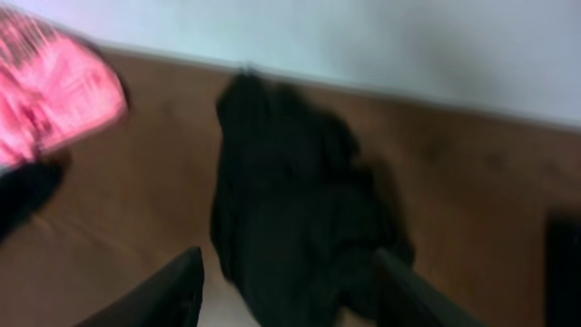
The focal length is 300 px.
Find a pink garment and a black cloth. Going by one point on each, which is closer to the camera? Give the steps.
Pink garment: pixel (61, 91), depth ≈ 53.9 cm
Black cloth: pixel (301, 226), depth ≈ 39.6 cm
Comparison: 39.6 < 53.9
Closer: black cloth
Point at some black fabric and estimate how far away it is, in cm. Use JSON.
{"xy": [29, 184], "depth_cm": 45.8}
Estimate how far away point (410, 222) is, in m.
0.418
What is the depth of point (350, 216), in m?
0.405
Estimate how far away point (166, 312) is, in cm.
6.8
